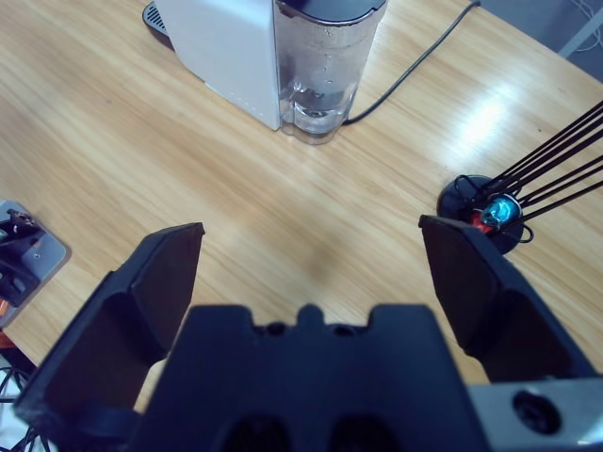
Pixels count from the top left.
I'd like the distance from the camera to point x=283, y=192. 0.356 meters
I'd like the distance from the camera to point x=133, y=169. 0.351 meters
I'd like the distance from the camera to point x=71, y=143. 0.354 meters
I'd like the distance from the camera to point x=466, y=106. 0.411 meters
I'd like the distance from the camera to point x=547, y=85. 0.433 meters
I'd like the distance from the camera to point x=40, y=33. 0.399 meters
